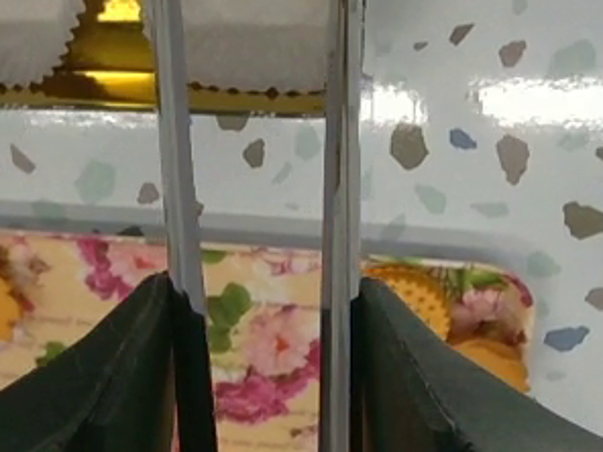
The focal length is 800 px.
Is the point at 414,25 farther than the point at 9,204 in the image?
No

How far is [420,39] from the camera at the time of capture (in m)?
0.295

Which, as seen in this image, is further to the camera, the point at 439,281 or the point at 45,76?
the point at 439,281

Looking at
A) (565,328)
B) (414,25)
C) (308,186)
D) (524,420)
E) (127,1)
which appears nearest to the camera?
(524,420)

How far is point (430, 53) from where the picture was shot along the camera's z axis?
0.297m

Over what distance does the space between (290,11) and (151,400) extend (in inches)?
7.45

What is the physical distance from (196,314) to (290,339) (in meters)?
0.228

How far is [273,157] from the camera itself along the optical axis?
12.58 inches

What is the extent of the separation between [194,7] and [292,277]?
0.123 meters

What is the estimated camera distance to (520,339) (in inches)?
13.07

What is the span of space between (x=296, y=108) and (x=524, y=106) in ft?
0.307

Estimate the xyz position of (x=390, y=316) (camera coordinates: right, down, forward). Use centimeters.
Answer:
(1.3, 1.3, 12.0)

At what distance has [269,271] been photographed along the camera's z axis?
0.339m

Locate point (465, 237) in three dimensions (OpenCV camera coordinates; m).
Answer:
(0.067, 0.004, 0.330)

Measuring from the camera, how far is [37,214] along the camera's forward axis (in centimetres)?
33.8

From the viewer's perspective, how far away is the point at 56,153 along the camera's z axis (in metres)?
0.324

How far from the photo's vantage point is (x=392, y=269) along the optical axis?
0.329 meters

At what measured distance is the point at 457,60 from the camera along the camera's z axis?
29.8 cm

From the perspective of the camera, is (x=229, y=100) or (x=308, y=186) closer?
(x=229, y=100)

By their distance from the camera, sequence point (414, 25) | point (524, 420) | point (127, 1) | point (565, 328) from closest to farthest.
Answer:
point (524, 420), point (127, 1), point (414, 25), point (565, 328)

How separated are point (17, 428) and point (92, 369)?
0.019 metres

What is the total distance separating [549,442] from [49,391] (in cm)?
5.3

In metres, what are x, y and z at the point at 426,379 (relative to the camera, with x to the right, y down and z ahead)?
(0.015, 0.018, 0.095)
